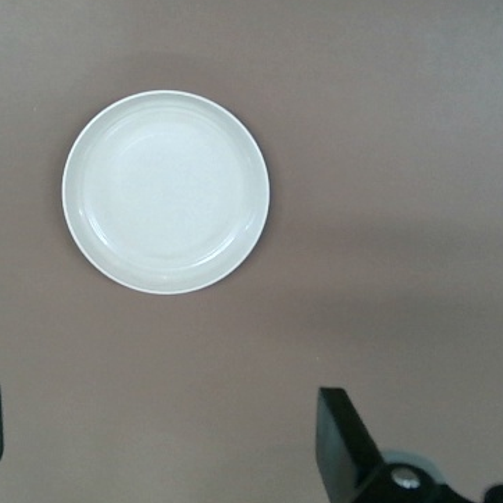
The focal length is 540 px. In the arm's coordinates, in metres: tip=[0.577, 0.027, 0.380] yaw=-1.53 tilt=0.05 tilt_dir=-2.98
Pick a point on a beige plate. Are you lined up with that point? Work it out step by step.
Beige plate: at (167, 189)
Going straight down, the gripper lands at: (182, 201)
Offset right in the picture ≈ -0.014 m
Offset up in the picture ≈ 0.013 m
Picture right, in the arm's axes = (cos(yaw), sin(yaw)) = (cos(-1.53), sin(-1.53)) = (0.041, -0.999)
Picture up, in the arm's axes = (-sin(yaw), cos(yaw)) = (0.999, 0.041)
Move = offset right × picture right + offset up × picture up = -0.014 × (0.041, -0.999) + 0.013 × (0.999, 0.041) = (0.012, 0.015) m
New position = tip + move = (0.577, 0.027) + (0.012, 0.015) = (0.589, 0.042) m
Distance to move = √(0.012² + 0.015²) = 0.019 m
Lined up (within 0.02 m)? 0.019 < 0.02, so yes
